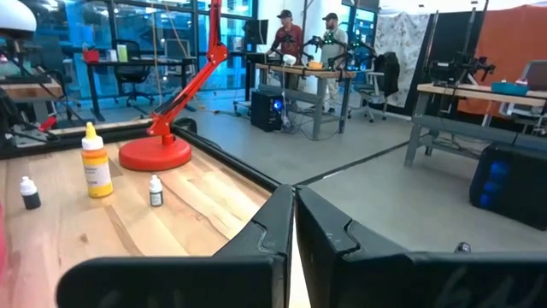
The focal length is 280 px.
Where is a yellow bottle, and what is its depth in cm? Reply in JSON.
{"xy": [94, 153], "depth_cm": 42.7}
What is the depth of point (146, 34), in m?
3.585
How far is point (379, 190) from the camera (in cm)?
211.1
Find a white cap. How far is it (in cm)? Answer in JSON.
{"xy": [29, 189], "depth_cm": 40.1}
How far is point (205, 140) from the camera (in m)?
0.695
